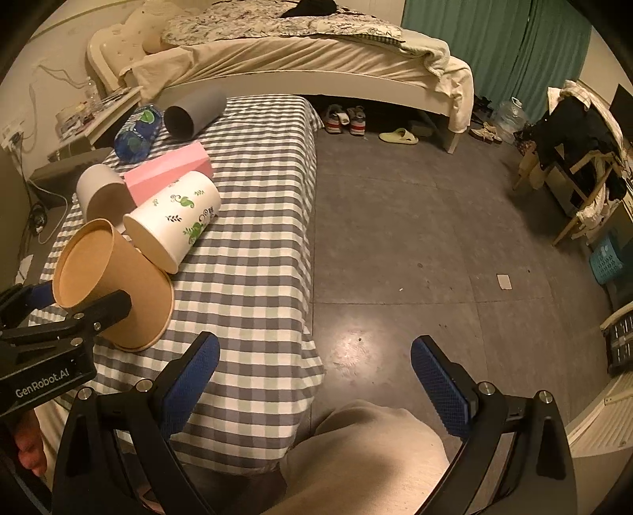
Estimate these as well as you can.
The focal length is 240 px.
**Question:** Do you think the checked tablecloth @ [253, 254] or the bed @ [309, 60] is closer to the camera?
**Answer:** the checked tablecloth

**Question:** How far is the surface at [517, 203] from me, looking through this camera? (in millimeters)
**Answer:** 1092 mm

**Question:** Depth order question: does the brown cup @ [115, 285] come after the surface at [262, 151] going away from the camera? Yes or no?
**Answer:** no

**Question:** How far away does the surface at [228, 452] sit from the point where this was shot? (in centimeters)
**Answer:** 13.2 cm

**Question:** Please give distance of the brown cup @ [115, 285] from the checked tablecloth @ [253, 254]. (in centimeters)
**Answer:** 12.5 cm

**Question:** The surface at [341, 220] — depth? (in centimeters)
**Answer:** 91.1 cm

